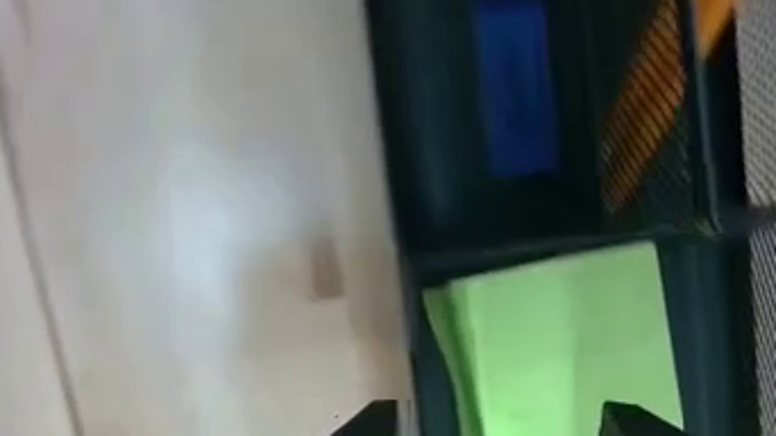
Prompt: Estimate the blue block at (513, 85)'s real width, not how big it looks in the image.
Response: 21 millimetres

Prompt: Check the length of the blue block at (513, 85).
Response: 48 millimetres

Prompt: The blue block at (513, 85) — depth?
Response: 204 millimetres

